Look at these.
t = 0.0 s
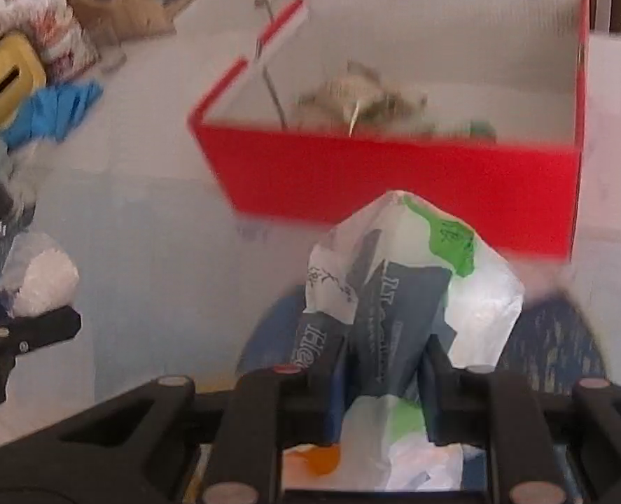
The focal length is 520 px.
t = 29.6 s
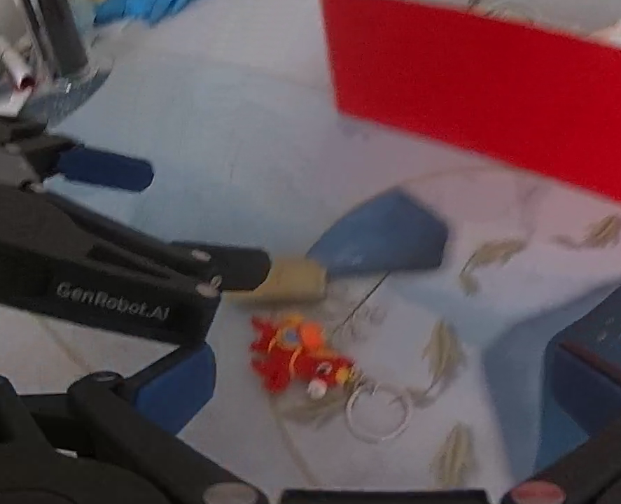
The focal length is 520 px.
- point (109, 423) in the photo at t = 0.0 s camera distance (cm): 8.1
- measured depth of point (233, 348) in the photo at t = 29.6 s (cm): 26.9
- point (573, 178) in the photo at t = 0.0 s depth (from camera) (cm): 26.8
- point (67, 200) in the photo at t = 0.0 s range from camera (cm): 57.5
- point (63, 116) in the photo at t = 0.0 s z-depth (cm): 68.5
